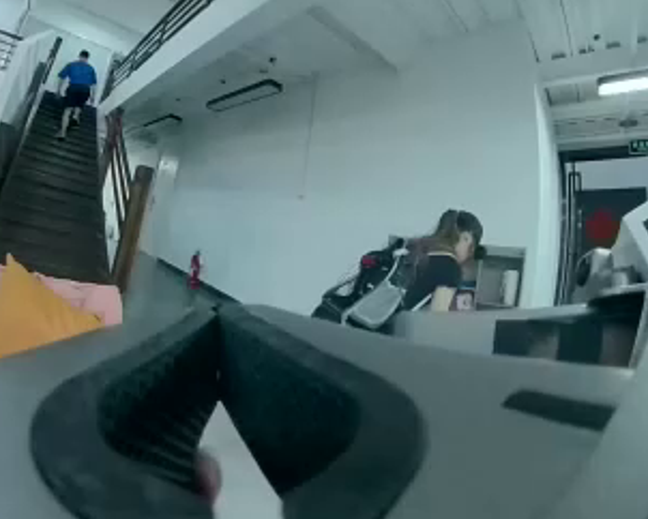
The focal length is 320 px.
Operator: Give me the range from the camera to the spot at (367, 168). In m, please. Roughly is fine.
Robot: 2.7 m.
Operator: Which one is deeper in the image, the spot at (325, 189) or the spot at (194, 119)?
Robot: The spot at (194, 119) is the more distant one.
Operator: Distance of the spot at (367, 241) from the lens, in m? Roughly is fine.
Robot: Looks like 2.7 m.
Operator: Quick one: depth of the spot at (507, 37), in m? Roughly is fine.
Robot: Somewhere near 2.0 m.
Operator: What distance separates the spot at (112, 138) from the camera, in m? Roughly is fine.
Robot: Approximately 3.7 m.
